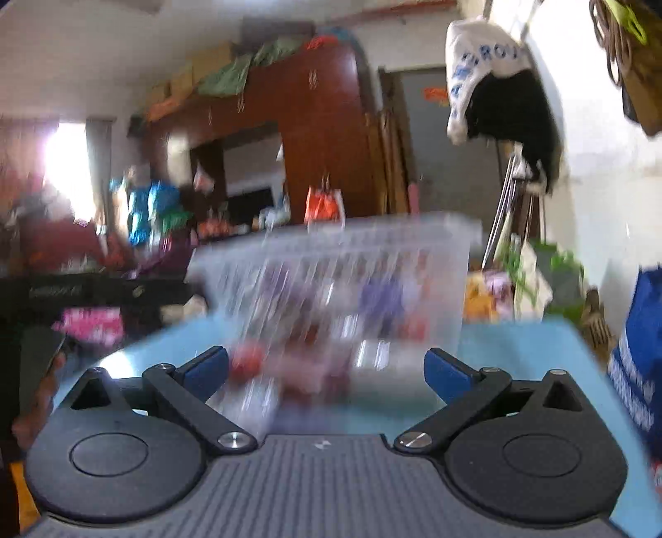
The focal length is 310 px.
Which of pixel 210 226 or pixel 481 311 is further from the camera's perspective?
pixel 210 226

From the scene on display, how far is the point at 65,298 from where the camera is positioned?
116 millimetres

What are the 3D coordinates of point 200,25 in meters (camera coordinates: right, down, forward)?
(-1.382, -2.738, 2.320)

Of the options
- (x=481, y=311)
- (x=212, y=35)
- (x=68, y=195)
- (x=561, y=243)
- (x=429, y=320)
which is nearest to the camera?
(x=429, y=320)

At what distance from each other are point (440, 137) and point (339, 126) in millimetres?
897

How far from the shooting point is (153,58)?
2.68m

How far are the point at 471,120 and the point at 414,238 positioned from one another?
1125 mm

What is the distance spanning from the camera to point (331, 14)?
2.42 m

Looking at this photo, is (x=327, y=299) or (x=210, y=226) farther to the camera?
(x=210, y=226)

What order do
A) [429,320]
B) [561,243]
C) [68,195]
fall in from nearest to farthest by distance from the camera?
[429,320], [561,243], [68,195]

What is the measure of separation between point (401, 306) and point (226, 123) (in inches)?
124.54

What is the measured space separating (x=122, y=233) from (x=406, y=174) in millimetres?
3282

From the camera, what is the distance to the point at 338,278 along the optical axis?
0.25 m

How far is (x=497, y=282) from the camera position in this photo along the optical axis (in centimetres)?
101.3

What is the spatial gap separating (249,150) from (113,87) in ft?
7.71

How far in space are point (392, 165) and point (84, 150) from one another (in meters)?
3.61

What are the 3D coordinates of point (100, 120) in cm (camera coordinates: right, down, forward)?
(-292.6, -201.3, 279.8)

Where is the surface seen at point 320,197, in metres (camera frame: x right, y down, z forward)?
(-0.062, -0.659, 2.543)

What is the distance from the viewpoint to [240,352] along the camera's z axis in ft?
0.87

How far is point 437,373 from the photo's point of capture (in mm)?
110

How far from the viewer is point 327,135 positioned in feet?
8.01

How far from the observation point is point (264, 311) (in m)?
0.29

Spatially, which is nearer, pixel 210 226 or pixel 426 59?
pixel 426 59
